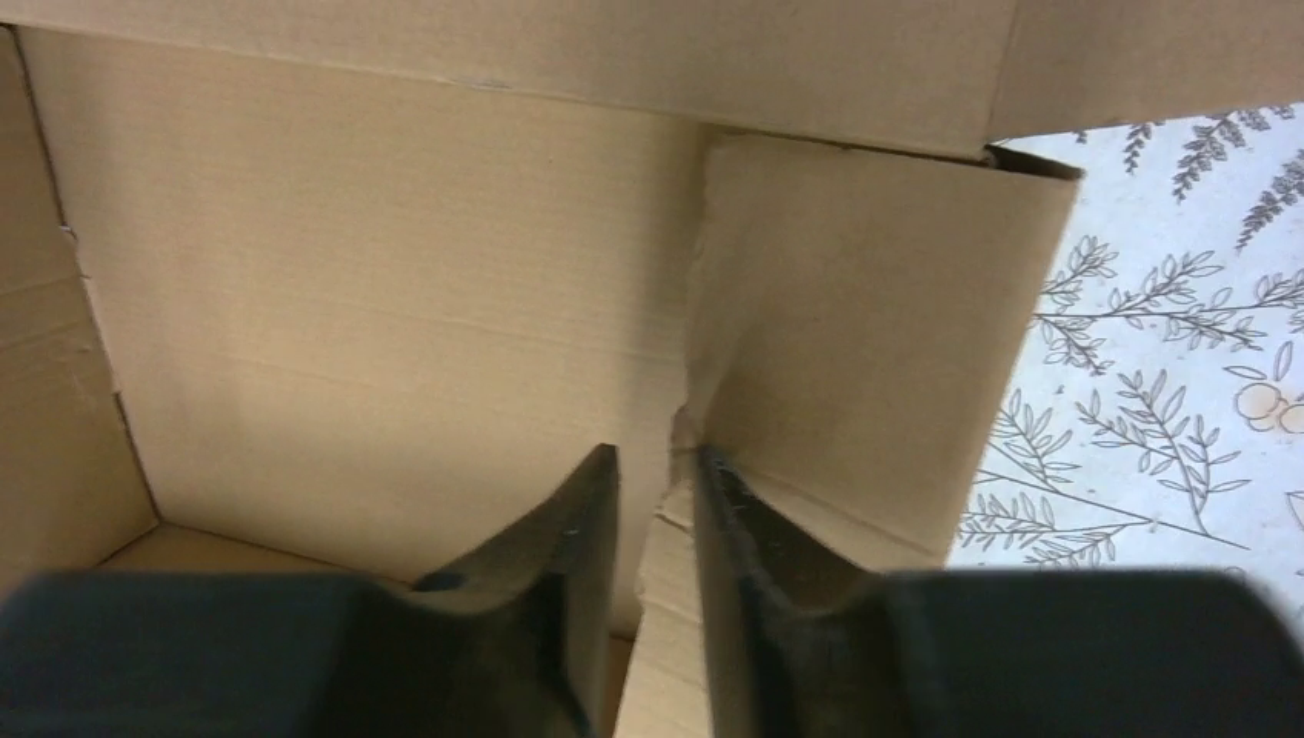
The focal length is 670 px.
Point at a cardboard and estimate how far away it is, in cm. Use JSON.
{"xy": [849, 234], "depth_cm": 10.2}
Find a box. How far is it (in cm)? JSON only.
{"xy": [419, 277], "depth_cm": 18.7}
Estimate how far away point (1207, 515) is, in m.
0.173
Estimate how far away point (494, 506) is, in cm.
21.6
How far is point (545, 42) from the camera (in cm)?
9.9
